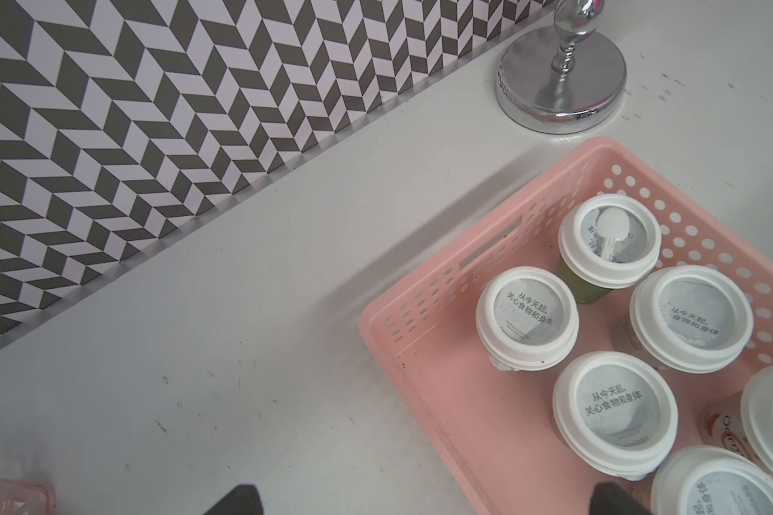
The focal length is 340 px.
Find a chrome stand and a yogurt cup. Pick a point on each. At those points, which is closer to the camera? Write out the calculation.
Chrome stand: at (558, 92), depth ≈ 39.8 cm
Yogurt cup: at (527, 321), depth ≈ 24.5 cm
Comparison: 24.5 < 39.8
Closer: yogurt cup
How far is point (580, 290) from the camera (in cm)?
29.4
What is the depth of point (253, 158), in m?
0.415
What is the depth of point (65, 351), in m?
0.363
